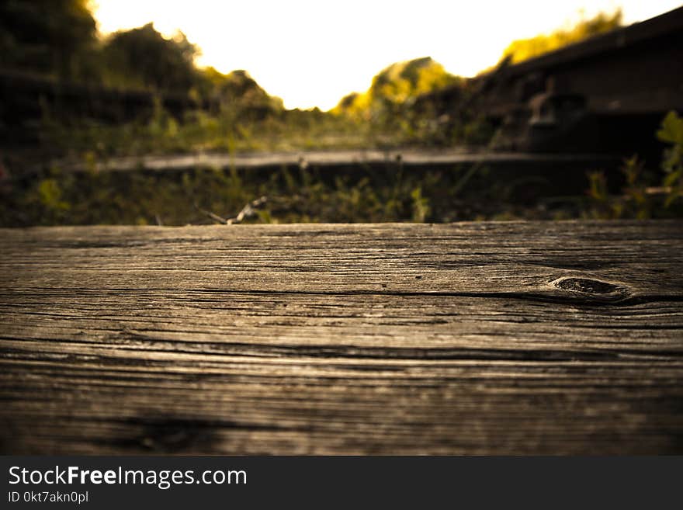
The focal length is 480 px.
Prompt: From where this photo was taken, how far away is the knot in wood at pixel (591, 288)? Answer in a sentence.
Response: The knot in wood at pixel (591, 288) sits 12.1 in from the camera.

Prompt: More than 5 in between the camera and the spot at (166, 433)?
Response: yes

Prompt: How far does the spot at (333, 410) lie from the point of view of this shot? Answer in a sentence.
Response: The distance between the lens and the spot at (333, 410) is 10.8 in.

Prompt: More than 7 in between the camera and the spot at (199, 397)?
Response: yes

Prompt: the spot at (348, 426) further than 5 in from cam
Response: yes

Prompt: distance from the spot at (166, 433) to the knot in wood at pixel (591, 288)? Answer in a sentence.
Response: The estimated distance from the knot in wood at pixel (591, 288) to the spot at (166, 433) is 10.7 in.

